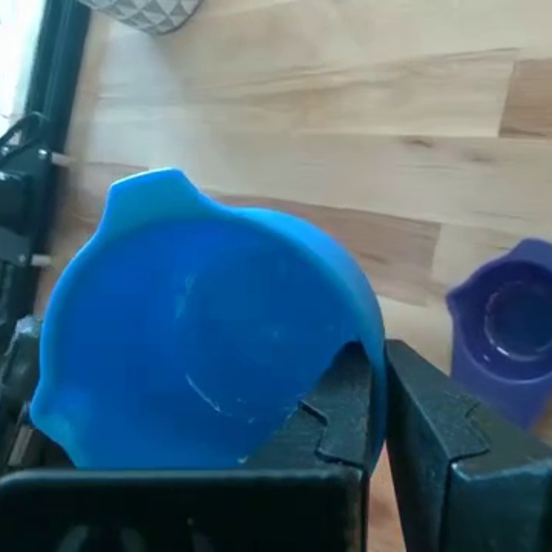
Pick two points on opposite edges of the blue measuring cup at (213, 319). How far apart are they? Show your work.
Physical size ≈ 7.2 cm
Endpoints: (45, 319), (381, 319)
Size in the image = 381 − 45 = 336 px
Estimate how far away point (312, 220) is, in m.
0.31
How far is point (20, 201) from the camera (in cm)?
50.6
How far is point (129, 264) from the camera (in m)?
0.11
